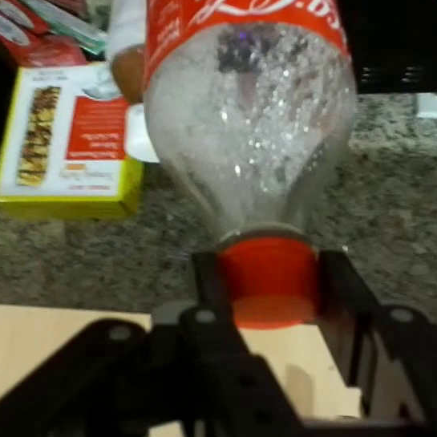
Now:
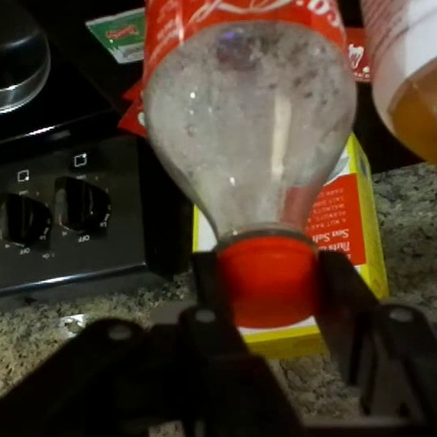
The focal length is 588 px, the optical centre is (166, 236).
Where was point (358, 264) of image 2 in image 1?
[119, 158]
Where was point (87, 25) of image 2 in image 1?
out of view
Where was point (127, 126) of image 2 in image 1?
out of view
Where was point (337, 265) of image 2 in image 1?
on the gripper
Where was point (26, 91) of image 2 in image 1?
out of view
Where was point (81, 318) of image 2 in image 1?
out of view
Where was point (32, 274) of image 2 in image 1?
out of view
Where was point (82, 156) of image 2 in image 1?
out of view
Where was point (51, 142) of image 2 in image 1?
out of view
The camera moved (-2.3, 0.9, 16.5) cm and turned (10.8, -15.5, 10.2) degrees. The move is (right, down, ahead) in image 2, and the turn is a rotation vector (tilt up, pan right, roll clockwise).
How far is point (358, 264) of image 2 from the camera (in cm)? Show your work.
In image 1: (119, 158)
Lens distortion: small
Without the rotation = (119, 158) rotated by (-10.8, 15.5, -10.2) degrees = (276, 264)
Shift in x = 276 - 358 = -82 px
Pixels from centre = 276 - 166 = 110 px
Depth = (focal length * move right - pixels from centre * move ahead) / shift = (588 * (-2.3) - 110 * 16.5) / (-82) = (-1352.4 - 1815) / (-82) = -3167.4 / (-82) = 38.6 cm
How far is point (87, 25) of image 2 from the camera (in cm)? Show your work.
In image 1: out of view, so can't triangulate
Depth by eye ~ 35.4 cm
